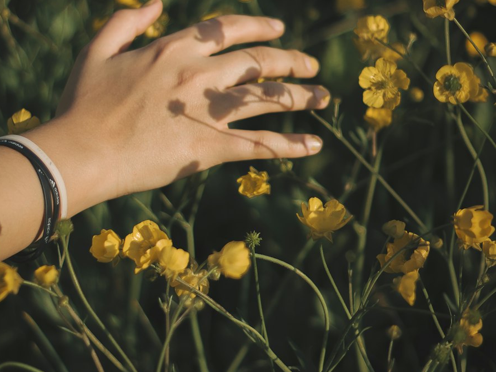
Which is larger in absolute terms, the yellow flower near (322, 217) or the black bracelet near (47, 199)?
black bracelet
How far are the black bracelet near (47, 199) and the yellow flower near (322, 217) from each other in centimetres? Round it. Just the number.
13
